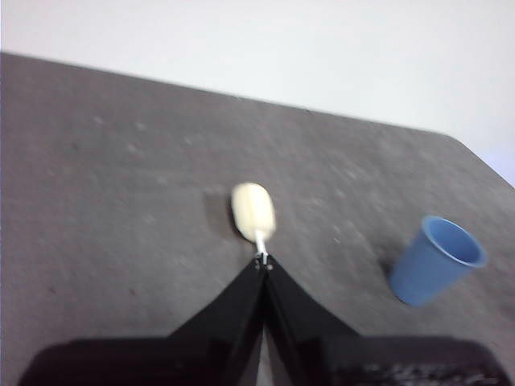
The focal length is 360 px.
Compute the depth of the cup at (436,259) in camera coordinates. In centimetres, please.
43.5 cm

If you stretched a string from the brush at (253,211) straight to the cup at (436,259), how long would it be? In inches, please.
8.8 in

